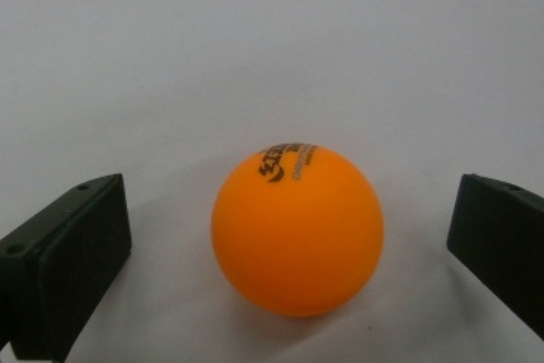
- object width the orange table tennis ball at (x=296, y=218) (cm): 3.7
